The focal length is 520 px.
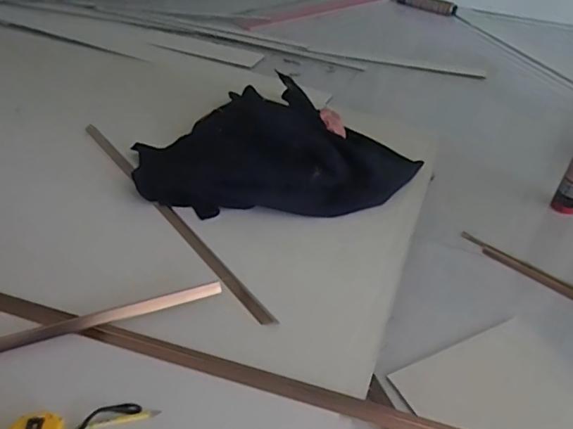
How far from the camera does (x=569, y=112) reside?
1710 millimetres

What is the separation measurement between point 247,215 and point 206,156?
16.6 cm

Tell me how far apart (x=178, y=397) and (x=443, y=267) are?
60.1 cm

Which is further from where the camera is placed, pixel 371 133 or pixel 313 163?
pixel 371 133

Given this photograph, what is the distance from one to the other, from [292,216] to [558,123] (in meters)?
1.178

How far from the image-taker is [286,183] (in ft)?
3.336

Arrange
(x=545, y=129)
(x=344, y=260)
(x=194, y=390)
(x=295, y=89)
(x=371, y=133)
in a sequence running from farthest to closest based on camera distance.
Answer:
(x=371, y=133), (x=545, y=129), (x=295, y=89), (x=344, y=260), (x=194, y=390)

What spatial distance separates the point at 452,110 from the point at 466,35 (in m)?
0.310

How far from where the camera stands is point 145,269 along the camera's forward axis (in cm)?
104.2

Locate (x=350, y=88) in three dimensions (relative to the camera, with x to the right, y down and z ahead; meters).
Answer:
(0.226, -0.444, 1.842)

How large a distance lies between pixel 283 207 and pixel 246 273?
17.5cm

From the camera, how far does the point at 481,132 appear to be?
1.841 m

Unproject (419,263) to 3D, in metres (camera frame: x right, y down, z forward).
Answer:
(0.266, 0.098, 1.046)

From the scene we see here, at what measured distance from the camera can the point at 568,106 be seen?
1723mm

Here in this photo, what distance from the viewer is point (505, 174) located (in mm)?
1692

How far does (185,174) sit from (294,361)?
451 mm

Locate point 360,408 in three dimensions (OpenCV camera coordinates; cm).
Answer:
(10.1, 26.4, 71.2)

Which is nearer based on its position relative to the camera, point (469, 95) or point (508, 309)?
point (508, 309)

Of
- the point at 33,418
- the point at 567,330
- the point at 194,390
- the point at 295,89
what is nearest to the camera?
the point at 33,418

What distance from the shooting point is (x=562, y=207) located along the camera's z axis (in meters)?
1.245

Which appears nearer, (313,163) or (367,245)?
(367,245)

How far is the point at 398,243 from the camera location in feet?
3.190

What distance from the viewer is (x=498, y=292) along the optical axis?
1.038 metres
